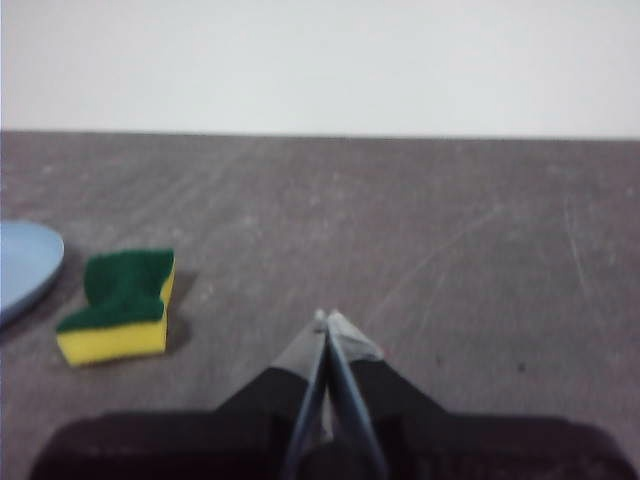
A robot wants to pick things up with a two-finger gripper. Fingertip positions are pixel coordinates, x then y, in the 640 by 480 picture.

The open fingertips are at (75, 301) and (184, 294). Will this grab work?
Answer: Yes

